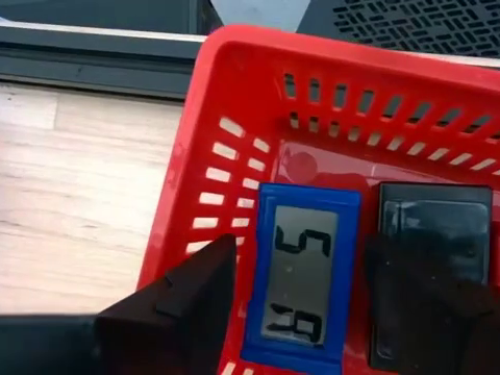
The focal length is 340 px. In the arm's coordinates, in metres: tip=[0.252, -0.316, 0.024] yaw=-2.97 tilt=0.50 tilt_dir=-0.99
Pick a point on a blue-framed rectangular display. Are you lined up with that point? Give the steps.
Blue-framed rectangular display: pixel (301, 278)
Where the gripper would land: (298, 245)
Error right in the picture ≈ 0.001 m
Error up in the picture ≈ -0.009 m
Picture right, in the arm's axes = (cos(yaw), sin(yaw)) = (cos(-2.97), sin(-2.97)) = (-0.985, -0.171)
Picture up, in the arm's axes = (-sin(yaw), cos(yaw)) = (0.171, -0.985)
Move = error right × picture right + error up × picture up = 0.001 × (-0.985, -0.171) + (-0.009) × (0.171, -0.985) = (-0.003, 0.009) m
New position = tip + move = (0.252, -0.316) + (-0.003, 0.009) = (0.249, -0.307) m
Distance to move = √((-0.003)² + 0.009²) = 0.009 m
Lined up (within 0.02 m)? 0.009 < 0.02, so yes
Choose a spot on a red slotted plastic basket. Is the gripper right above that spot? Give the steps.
Red slotted plastic basket: pixel (245, 156)
Where the gripper would land: (298, 245)
Error right in the picture ≈ -0.018 m
Error up in the picture ≈ 0.031 m
Picture right, in the arm's axes = (cos(yaw), sin(yaw)) = (cos(-2.97), sin(-2.97)) = (-0.985, -0.171)
Picture up, in the arm's axes = (-sin(yaw), cos(yaw)) = (0.171, -0.985)
Move = error right × picture right + error up × picture up = -0.018 × (-0.985, -0.171) + 0.031 × (0.171, -0.985) = (0.023, -0.027) m
New position = tip + move = (0.252, -0.316) + (0.023, -0.027) = (0.275, -0.343) m
Distance to move = √(0.023² + (-0.027)²) = 0.035 m
Lined up (within 0.02 m)? 0.035 ≥ 0.02, so no
